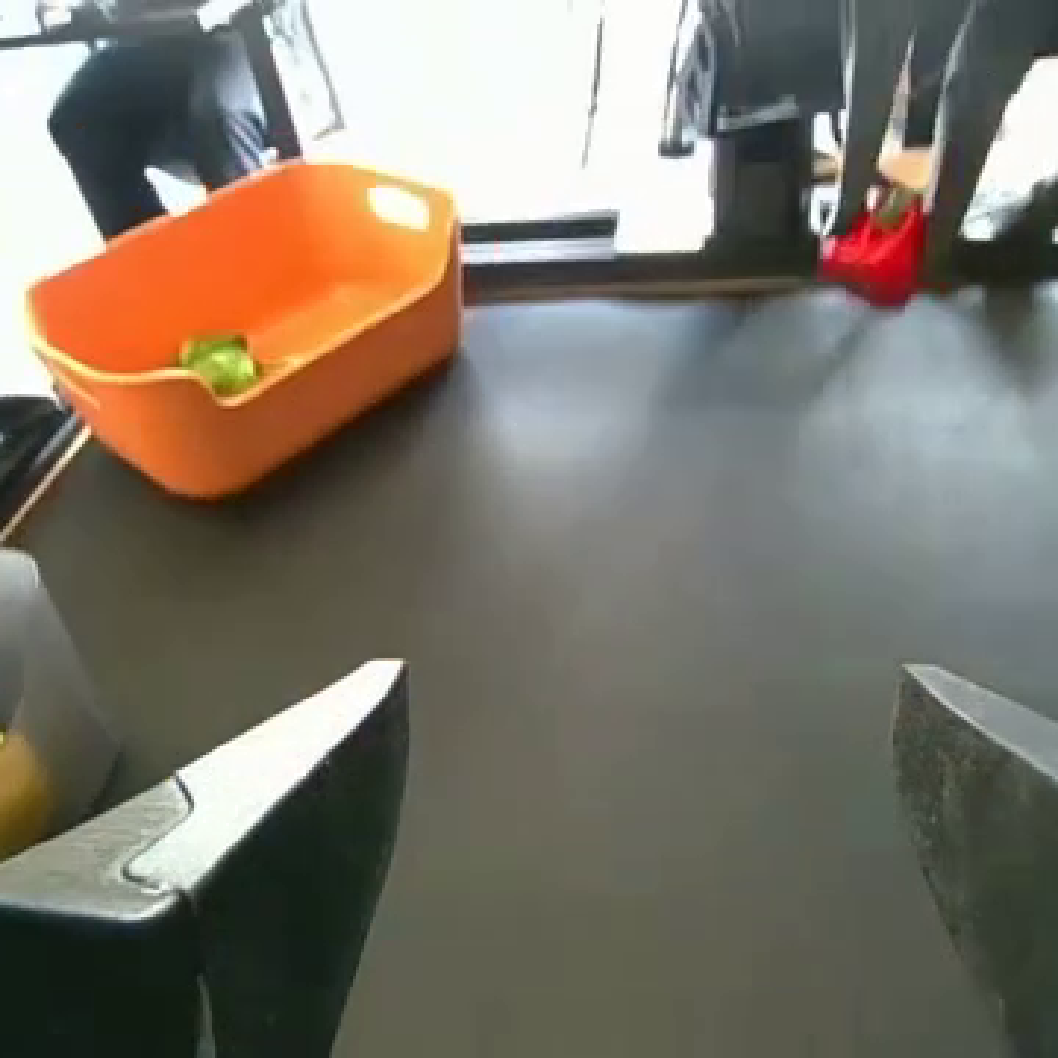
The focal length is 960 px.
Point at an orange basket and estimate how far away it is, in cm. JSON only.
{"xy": [251, 318], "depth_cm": 53.7}
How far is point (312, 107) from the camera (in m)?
2.066
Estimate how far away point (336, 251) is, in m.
0.551
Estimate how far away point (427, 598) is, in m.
0.378
